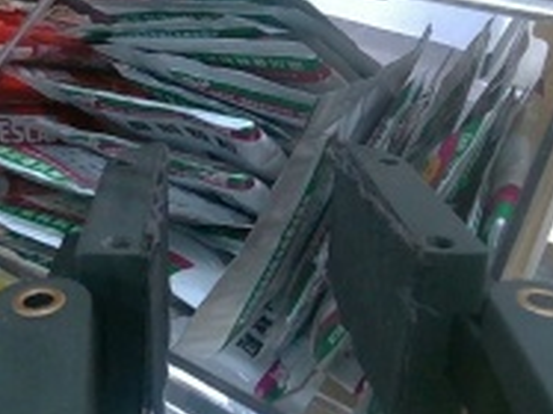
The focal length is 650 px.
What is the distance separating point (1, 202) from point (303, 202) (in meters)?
0.08

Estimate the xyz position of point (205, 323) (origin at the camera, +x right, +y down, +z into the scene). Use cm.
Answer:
(-1.5, 2.3, 13.1)

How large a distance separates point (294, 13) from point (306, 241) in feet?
0.19

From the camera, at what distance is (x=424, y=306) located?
0.07 metres

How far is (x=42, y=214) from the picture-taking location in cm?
14.9

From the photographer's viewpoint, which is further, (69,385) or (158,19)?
(158,19)

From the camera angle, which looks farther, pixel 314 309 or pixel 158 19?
pixel 158 19

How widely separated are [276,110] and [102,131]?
46 millimetres

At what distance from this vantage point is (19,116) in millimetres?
164

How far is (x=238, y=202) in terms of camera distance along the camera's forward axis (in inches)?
5.69

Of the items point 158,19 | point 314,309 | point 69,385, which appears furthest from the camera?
point 158,19

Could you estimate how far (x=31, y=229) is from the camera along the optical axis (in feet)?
0.45

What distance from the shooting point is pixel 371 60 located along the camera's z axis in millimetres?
156

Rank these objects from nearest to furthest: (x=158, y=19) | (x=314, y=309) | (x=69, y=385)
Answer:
(x=69, y=385), (x=314, y=309), (x=158, y=19)

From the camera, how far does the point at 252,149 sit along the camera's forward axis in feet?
0.49

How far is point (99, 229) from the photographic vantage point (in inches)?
3.03

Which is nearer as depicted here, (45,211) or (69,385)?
(69,385)

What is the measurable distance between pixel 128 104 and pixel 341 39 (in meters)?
0.06

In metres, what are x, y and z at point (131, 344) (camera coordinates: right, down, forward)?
(-0.017, 0.016, 0.076)

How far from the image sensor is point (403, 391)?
0.268 feet

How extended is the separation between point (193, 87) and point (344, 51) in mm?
41

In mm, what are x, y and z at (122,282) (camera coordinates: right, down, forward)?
(-18, 9, 73)
